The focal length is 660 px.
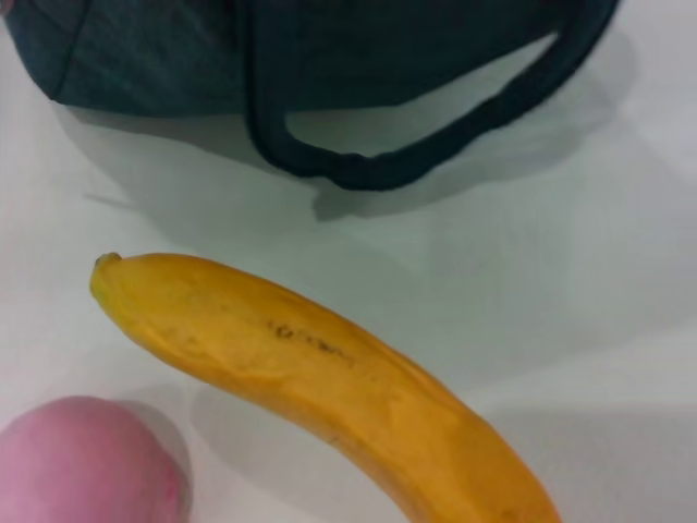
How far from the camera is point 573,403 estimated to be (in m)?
0.272

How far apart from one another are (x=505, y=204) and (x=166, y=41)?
170 millimetres

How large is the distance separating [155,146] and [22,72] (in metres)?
0.071

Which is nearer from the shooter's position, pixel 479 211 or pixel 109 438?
pixel 109 438

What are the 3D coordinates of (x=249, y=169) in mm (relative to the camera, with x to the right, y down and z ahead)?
(-48, -42, 298)

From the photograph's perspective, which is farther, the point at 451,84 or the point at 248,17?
the point at 451,84

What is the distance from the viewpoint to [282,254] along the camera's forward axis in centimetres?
28.4

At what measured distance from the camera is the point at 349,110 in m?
0.316

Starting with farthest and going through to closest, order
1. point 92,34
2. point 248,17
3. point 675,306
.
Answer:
1. point 675,306
2. point 92,34
3. point 248,17

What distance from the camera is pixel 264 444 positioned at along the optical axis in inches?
9.95

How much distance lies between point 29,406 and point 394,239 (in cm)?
15.9

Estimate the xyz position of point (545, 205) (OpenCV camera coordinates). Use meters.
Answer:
(0.088, -0.027, 0.309)

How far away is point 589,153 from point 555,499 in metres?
0.164

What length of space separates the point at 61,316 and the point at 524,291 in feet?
0.629

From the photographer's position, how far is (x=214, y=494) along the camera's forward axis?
0.243 meters

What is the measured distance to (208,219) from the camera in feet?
0.938

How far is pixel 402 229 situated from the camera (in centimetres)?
29.5

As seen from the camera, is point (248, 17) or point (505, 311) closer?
point (248, 17)

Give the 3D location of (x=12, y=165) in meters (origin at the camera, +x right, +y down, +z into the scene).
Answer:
(-0.147, -0.042, 0.284)

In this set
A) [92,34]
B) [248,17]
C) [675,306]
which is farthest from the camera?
[675,306]

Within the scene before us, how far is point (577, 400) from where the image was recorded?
0.273m

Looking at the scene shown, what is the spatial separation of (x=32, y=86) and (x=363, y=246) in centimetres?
16.6

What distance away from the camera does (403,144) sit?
31.3 centimetres
